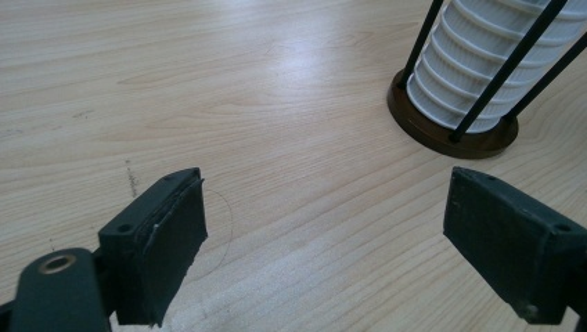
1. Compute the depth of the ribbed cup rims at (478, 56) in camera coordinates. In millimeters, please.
185 mm
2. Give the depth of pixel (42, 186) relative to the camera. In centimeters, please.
16.9 cm
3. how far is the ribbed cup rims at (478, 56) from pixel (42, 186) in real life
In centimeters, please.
27.1 cm
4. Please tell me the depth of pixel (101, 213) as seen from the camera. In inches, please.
6.5 in
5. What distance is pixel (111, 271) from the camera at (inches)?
2.5 in
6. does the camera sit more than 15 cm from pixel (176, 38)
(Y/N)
Y
